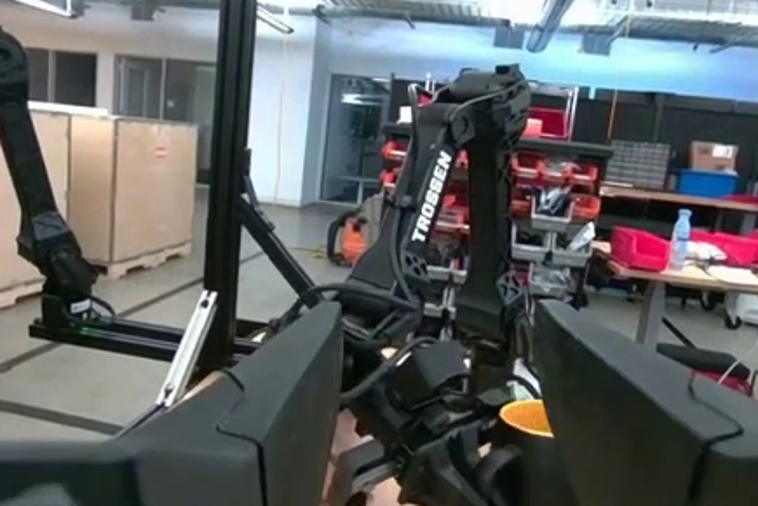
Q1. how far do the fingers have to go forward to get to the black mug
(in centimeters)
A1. 23.6

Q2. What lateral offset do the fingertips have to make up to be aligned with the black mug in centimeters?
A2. right by 10.2

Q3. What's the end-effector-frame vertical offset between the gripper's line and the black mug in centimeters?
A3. down by 27.1

